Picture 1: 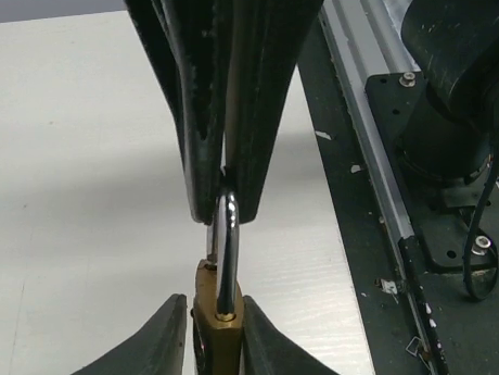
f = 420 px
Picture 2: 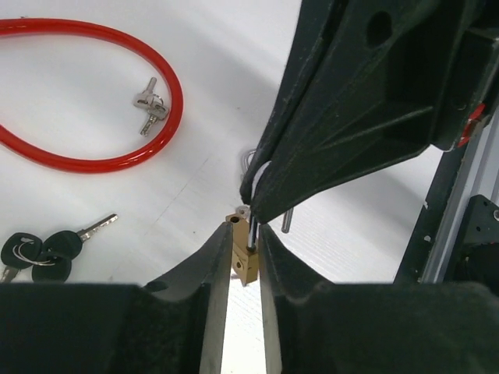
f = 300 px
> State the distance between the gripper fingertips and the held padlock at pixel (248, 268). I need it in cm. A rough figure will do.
2 cm
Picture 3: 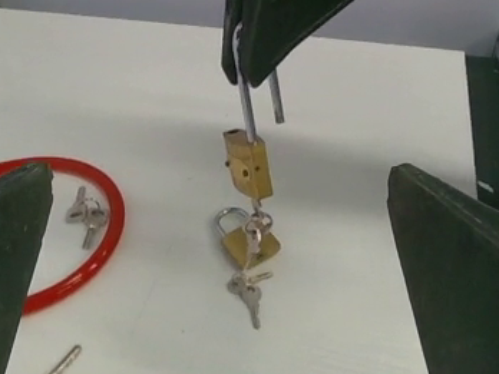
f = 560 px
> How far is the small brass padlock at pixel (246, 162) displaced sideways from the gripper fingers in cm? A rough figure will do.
1 cm to the right
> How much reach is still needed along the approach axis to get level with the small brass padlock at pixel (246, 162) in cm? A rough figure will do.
6 cm
